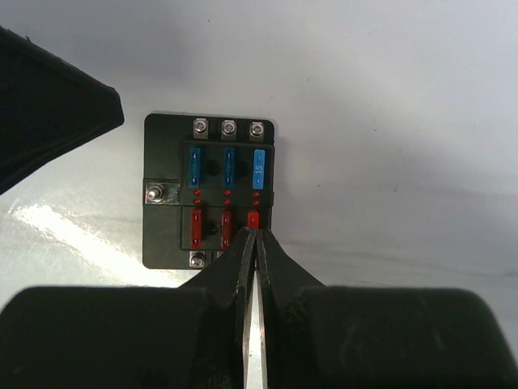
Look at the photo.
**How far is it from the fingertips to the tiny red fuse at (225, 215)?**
2.1 cm from the fingertips.

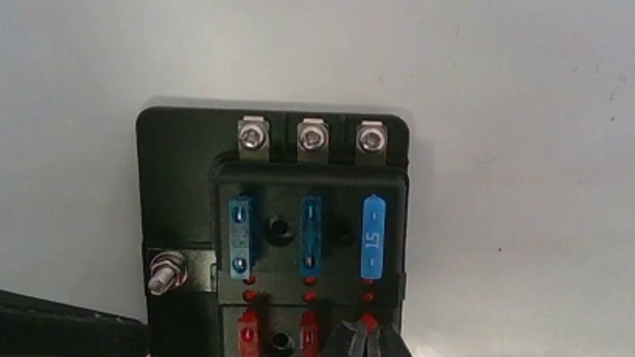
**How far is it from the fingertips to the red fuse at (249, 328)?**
2.8 cm from the fingertips.

